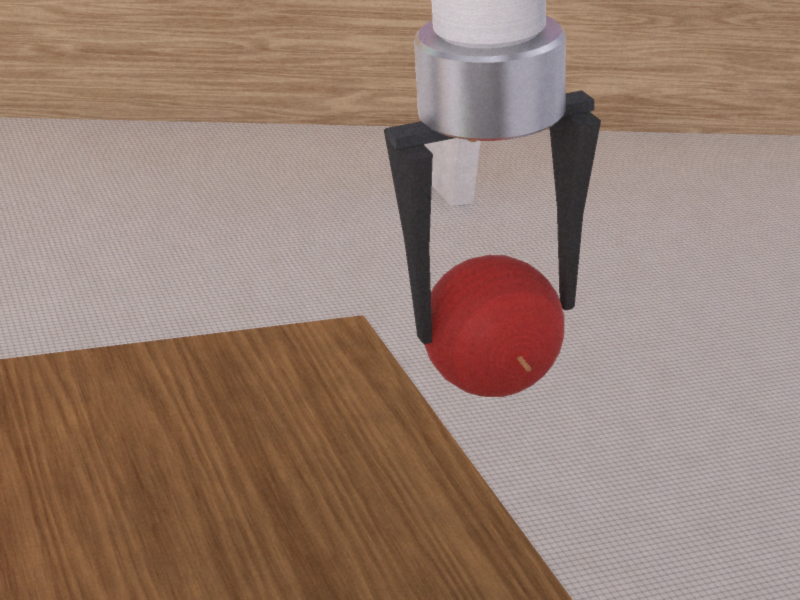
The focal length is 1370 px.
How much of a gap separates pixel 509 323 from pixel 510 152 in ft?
10.032

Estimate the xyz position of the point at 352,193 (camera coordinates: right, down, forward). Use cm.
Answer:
(-11.5, -25.9, 333.0)

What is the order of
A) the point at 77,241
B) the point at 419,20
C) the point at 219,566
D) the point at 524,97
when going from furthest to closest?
the point at 419,20, the point at 77,241, the point at 219,566, the point at 524,97

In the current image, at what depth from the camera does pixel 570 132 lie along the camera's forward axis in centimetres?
61.0

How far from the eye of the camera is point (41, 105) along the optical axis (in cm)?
356.6

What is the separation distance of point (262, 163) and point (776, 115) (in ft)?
4.942

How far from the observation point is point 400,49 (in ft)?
11.950

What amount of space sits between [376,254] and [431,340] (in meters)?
2.412

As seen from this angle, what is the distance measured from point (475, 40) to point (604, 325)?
2.329 m

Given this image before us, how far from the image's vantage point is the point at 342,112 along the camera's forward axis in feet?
12.151

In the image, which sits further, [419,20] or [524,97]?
[419,20]

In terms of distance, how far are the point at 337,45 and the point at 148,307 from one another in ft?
3.767

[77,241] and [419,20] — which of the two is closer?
[77,241]

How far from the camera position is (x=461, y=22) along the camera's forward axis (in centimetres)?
56.0

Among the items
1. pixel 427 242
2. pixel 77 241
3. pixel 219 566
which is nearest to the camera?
pixel 427 242

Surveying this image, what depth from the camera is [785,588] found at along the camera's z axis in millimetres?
2146

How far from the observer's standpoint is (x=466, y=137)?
575 mm

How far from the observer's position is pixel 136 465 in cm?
105.4

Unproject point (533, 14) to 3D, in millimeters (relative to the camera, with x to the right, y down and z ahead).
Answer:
(55, -117, 562)

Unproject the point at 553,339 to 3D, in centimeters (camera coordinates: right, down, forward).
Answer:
(7.2, 1.9, 64.3)

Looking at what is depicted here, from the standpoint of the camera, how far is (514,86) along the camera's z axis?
1.845ft

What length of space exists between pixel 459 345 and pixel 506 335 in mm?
22

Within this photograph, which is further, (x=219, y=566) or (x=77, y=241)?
(x=77, y=241)
